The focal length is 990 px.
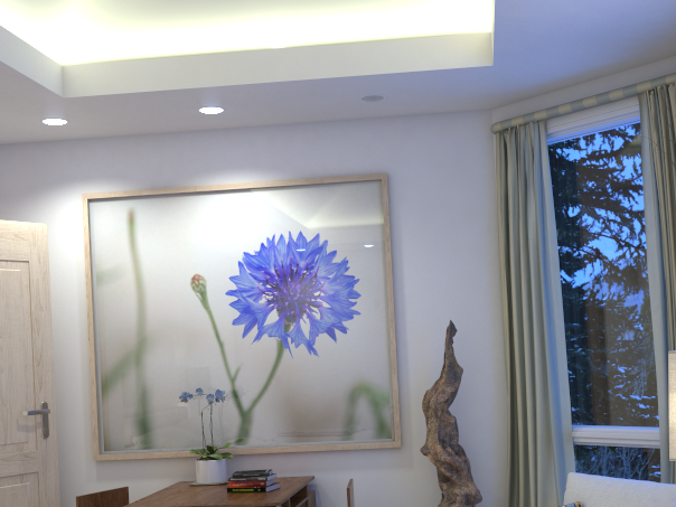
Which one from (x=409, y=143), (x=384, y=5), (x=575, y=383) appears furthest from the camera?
(x=409, y=143)

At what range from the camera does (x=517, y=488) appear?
16.6 ft

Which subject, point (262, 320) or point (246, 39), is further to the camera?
point (262, 320)

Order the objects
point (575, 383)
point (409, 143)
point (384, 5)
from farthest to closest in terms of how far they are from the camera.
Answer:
1. point (409, 143)
2. point (575, 383)
3. point (384, 5)

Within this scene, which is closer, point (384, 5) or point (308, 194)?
point (384, 5)

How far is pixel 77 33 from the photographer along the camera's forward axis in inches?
188

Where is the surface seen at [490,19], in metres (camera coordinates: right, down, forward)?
(0.70, -1.07, 4.60)

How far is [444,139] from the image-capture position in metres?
5.33

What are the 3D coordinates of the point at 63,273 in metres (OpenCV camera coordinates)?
(-1.51, 0.12, 5.57)

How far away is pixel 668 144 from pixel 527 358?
4.14ft

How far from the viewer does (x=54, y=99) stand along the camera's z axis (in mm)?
4779

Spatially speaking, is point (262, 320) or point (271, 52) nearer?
point (271, 52)

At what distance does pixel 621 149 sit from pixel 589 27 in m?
0.91

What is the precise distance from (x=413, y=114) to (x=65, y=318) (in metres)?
2.20

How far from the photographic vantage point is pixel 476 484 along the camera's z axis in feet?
16.8

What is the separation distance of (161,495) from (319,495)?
87 centimetres

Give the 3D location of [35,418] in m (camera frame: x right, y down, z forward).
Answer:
(-1.58, 0.87, 5.26)

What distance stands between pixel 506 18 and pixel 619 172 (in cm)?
124

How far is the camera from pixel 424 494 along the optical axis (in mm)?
5169

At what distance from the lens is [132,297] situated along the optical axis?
549 cm

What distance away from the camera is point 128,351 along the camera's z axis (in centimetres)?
546

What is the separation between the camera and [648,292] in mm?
4579

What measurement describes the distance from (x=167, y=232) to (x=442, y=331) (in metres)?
1.60
